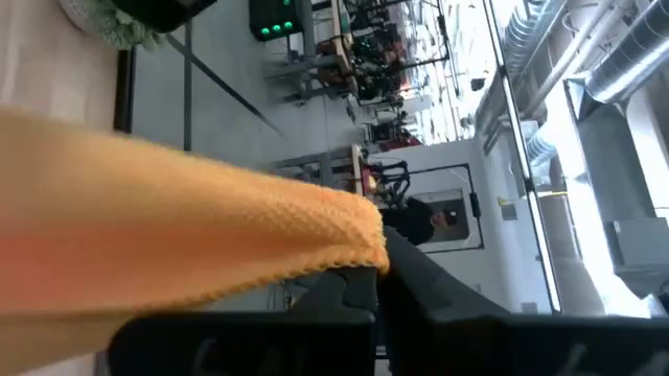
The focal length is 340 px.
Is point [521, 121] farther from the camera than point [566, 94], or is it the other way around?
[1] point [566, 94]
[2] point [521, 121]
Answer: 2
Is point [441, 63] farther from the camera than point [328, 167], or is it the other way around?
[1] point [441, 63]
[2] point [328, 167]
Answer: 1
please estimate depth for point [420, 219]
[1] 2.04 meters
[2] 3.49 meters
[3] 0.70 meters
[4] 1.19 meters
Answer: 2
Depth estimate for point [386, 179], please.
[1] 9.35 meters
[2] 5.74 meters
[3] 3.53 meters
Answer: 3
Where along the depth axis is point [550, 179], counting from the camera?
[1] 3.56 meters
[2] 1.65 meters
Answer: 1
